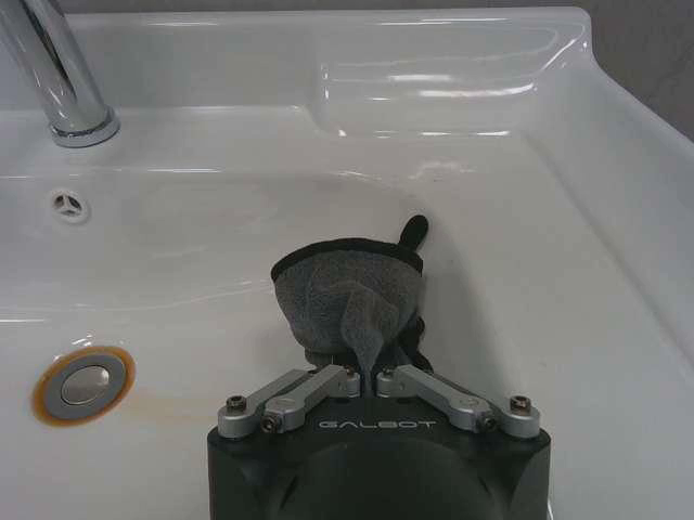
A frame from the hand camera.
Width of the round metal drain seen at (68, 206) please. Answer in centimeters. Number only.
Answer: 2.7
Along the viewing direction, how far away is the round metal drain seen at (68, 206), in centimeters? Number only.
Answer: 31.2
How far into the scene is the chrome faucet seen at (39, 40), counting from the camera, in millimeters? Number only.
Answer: 275
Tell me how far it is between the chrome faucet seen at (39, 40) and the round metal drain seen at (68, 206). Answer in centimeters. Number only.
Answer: 11.0
